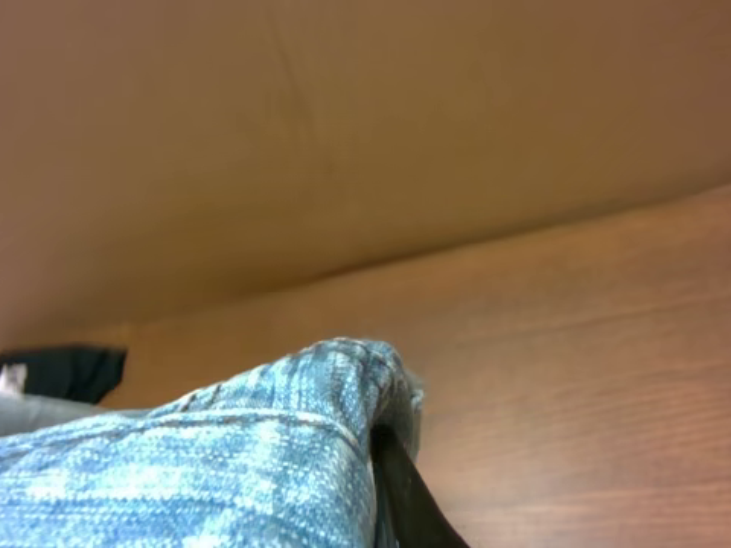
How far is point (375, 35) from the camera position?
502 millimetres

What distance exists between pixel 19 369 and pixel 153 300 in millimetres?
267

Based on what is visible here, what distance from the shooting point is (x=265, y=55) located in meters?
0.50

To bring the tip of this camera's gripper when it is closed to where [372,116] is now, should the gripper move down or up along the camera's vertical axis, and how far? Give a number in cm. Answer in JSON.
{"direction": "up", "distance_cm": 21.9}

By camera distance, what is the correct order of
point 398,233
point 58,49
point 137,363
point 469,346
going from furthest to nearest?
1. point 137,363
2. point 398,233
3. point 469,346
4. point 58,49

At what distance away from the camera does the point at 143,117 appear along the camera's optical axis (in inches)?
21.22

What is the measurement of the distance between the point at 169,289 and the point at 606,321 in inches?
25.16

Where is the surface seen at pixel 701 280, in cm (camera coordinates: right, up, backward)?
(42.1, -0.9, -62.5)

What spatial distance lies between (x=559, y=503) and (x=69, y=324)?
795mm

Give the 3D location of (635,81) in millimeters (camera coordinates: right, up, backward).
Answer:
(318, 227, -584)

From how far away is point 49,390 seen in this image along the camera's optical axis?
766 mm

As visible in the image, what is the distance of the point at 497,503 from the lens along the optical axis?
0.53m

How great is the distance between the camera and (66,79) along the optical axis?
494 millimetres

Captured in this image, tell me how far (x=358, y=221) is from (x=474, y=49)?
0.28m

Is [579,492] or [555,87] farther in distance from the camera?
[555,87]

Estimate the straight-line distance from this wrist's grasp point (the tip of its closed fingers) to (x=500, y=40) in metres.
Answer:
0.53

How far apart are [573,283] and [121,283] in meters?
0.67

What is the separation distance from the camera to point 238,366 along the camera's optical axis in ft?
2.44

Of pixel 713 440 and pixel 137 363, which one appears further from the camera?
pixel 137 363

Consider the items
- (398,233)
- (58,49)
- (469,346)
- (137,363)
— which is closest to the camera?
(58,49)

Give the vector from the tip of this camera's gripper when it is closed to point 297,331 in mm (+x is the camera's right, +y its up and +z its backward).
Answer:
(-101, -53, -658)

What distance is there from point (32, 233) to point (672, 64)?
83.1 centimetres

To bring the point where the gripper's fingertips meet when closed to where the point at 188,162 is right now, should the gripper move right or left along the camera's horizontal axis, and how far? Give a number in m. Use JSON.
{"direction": "left", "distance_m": 0.213}

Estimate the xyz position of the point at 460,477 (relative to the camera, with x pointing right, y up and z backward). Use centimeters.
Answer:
(10.7, -23.0, -55.9)

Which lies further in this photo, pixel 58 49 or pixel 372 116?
pixel 372 116

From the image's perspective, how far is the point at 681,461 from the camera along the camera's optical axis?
1.674 feet

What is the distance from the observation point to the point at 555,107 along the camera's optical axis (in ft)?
1.96
